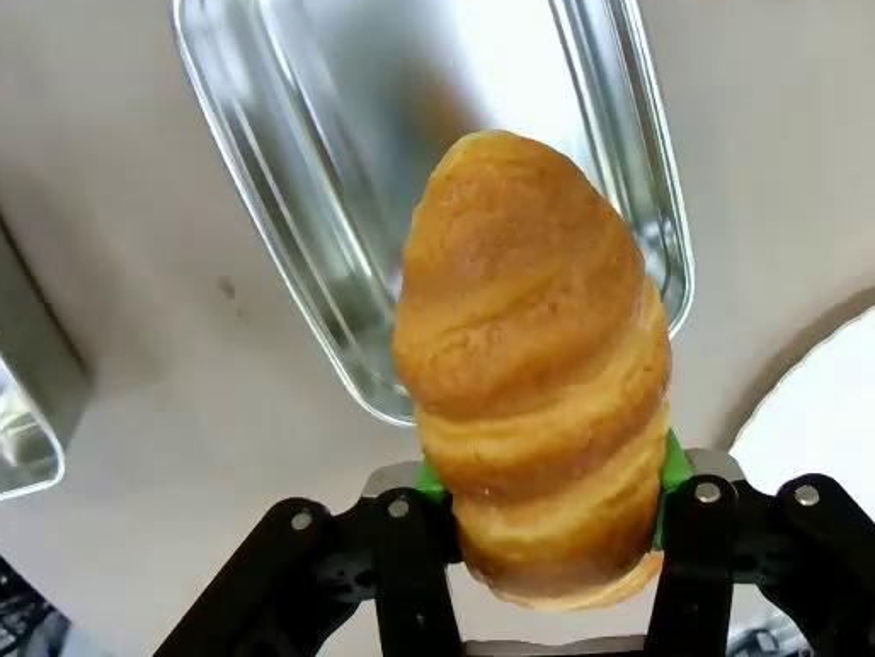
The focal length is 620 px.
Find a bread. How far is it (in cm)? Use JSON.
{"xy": [531, 346], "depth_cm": 9.7}
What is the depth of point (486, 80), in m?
0.22
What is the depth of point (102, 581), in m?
0.33
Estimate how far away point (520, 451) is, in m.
0.10
